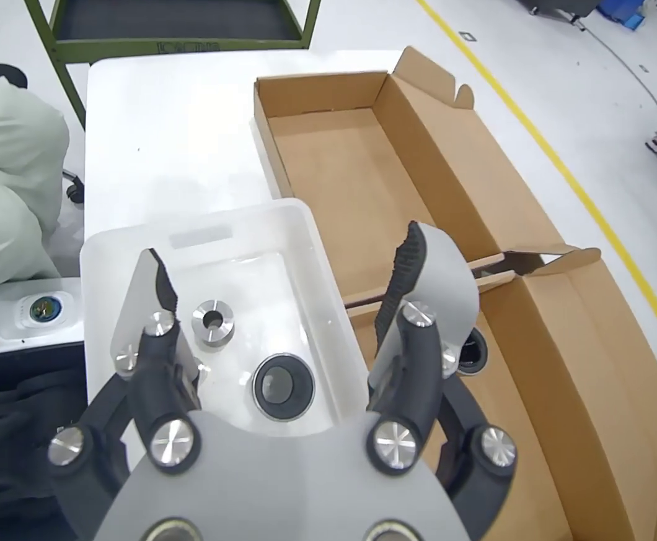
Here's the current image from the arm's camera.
Between the green metal cart at (171,17) and pixel (227,439), what's closest to the camera?
pixel (227,439)

For the log: distance between the green metal cart at (171,17) and pixel (311,14) (mm)? Number only.
418

which one is more distant pixel (380,192) or pixel (454,109)
pixel (454,109)

Tell which is farther away: pixel (116,134) or pixel (535,193).
pixel (535,193)

Which is closer to where the photo was taken from, pixel (450,195) or pixel (311,14)?
pixel (450,195)

Give an estimate of the distance between pixel (454,109) and pixel (116,134). (Unit: mm) Number only.
581

In the actual world, pixel (380,192) is how far from pixel (535,193) (mm)? Number only.
1415

